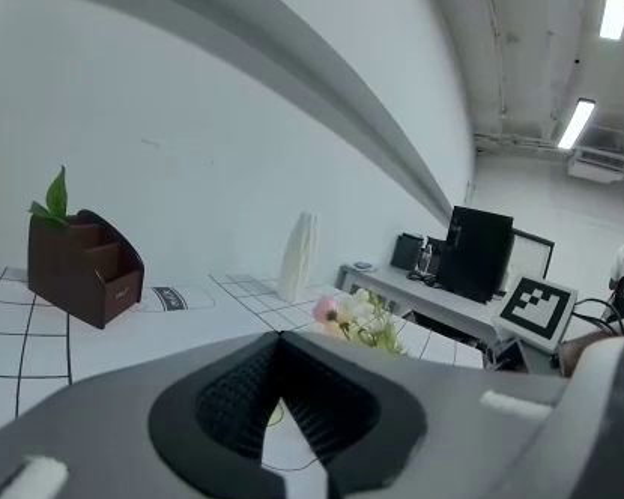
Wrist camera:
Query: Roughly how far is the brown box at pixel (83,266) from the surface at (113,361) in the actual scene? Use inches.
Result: The distance is about 4.8 inches.
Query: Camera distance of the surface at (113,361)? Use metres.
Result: Roughly 0.186 metres.
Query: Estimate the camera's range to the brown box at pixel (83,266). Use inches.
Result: I'd estimate 7.8 inches.
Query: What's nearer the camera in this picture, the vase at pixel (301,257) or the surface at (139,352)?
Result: That would be the surface at (139,352).
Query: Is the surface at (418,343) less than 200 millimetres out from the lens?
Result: No
